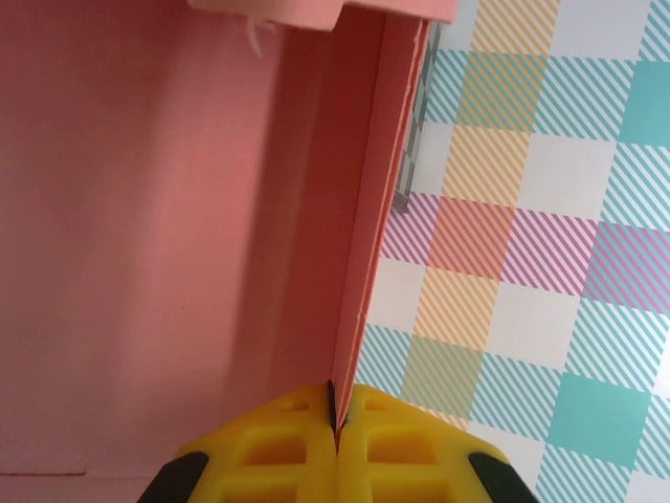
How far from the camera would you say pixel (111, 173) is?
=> Approximately 11.7 cm.
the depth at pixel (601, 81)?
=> About 45.0 cm.
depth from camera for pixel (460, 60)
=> 49.1 cm or so.
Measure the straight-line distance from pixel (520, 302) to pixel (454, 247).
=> I'd say 9.9 cm.
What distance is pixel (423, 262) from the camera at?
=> The camera is 51.1 cm from pixel (423, 262).
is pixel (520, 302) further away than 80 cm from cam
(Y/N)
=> N
